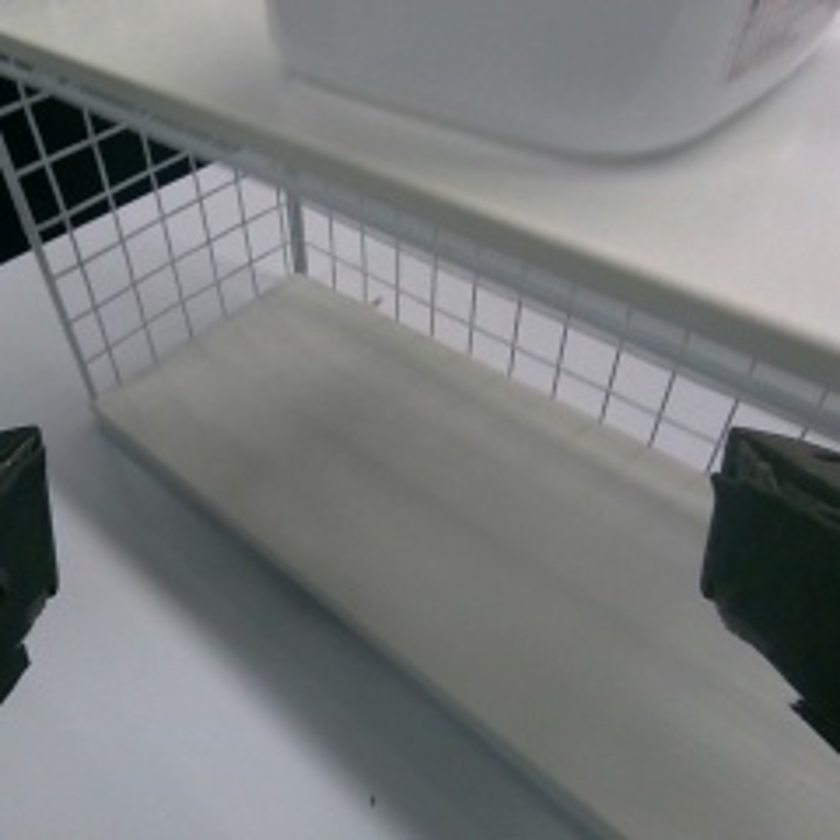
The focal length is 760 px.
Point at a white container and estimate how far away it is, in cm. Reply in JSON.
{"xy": [586, 78], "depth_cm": 13.5}
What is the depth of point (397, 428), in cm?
36.3
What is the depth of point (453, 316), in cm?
43.0
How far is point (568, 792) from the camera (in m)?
0.241
